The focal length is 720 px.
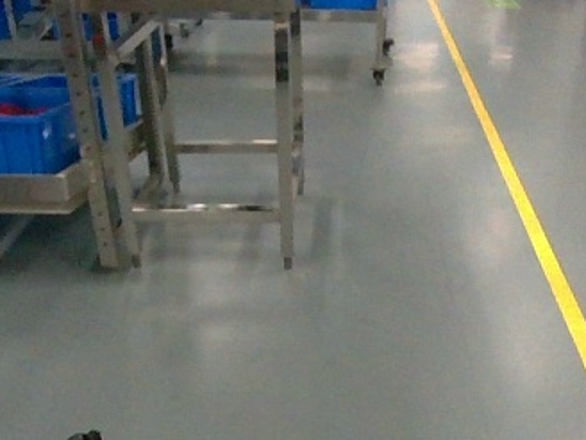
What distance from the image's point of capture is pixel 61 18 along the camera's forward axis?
1810 mm

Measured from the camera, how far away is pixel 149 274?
2.145m

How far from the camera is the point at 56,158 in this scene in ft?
6.469

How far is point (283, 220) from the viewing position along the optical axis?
2089mm

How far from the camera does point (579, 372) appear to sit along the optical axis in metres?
1.667
